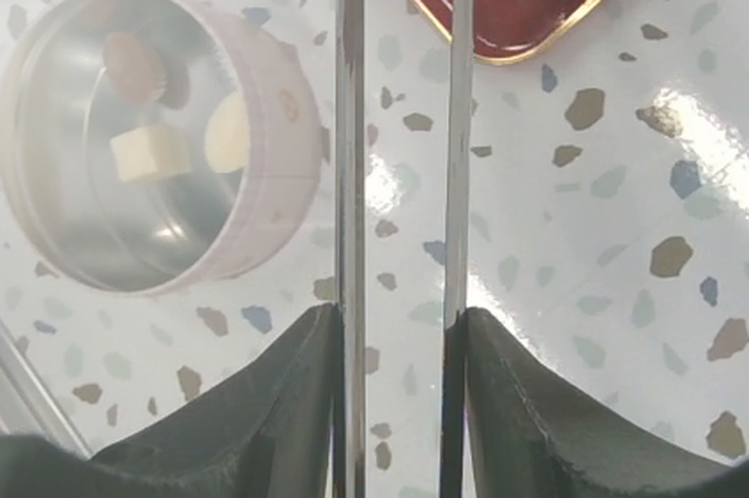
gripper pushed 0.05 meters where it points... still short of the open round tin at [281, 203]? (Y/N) Y
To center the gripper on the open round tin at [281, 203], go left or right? Should be left.
